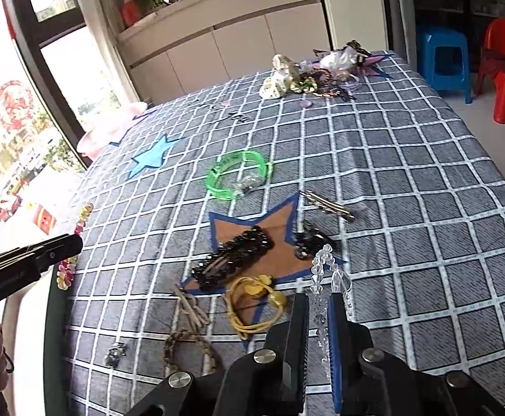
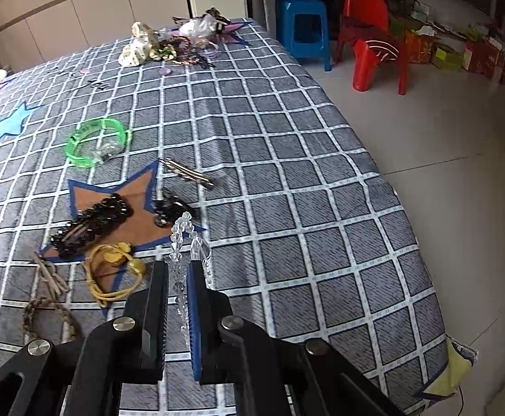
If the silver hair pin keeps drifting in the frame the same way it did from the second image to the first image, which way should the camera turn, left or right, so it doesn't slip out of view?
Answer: right
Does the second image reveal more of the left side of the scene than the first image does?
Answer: no
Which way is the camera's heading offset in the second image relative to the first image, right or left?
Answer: right
